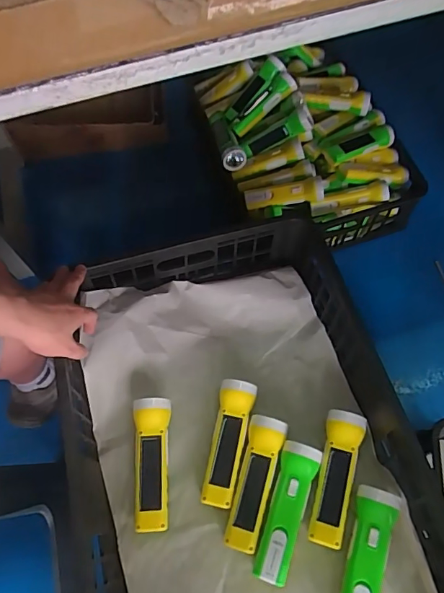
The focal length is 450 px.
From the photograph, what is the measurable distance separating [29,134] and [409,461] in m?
1.112

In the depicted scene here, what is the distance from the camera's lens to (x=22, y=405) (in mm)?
818

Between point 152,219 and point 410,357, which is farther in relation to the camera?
point 152,219

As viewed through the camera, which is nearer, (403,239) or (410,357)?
(410,357)

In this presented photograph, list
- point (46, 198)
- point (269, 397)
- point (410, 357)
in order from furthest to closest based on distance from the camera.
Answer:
1. point (46, 198)
2. point (410, 357)
3. point (269, 397)

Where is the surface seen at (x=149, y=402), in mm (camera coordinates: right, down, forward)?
(-100, 145, 622)

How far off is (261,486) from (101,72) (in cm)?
51.0

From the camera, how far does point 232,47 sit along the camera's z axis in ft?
1.020

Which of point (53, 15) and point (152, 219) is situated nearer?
point (53, 15)

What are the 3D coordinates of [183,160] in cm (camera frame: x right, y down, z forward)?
(-10.9, -38.3, 127.2)

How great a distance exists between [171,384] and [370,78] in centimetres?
102.2

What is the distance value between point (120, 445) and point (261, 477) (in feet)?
0.660

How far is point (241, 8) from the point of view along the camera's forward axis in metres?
0.300

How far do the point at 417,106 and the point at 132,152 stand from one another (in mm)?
819

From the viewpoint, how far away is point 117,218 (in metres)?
1.429

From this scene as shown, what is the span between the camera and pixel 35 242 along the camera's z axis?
1415 millimetres

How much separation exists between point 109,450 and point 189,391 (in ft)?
0.460

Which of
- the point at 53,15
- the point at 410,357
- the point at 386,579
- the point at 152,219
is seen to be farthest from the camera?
the point at 152,219

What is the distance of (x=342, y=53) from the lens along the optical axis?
1.132 m

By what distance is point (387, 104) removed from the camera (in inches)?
50.43

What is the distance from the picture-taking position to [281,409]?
677 mm

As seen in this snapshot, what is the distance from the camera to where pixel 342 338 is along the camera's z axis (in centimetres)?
64.7

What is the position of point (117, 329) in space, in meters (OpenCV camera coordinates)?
(-0.152, 0.048, 0.655)
